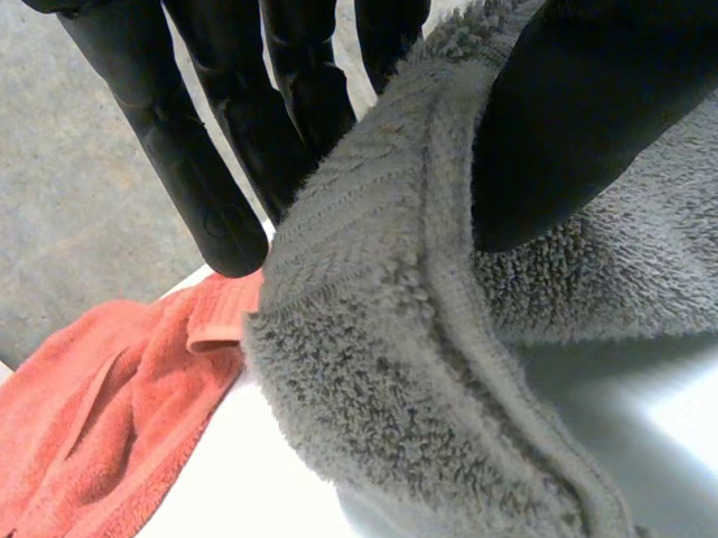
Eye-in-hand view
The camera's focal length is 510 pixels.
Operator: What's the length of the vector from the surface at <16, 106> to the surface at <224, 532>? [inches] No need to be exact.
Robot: ~22 inches
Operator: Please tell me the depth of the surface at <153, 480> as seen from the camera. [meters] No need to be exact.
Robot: ~0.27 meters
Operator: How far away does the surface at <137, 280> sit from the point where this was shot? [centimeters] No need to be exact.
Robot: ~67 centimeters
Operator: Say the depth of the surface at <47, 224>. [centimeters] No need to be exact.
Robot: ~62 centimeters
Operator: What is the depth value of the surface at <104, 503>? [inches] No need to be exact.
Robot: ~10 inches
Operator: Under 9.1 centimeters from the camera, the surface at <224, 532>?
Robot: nope
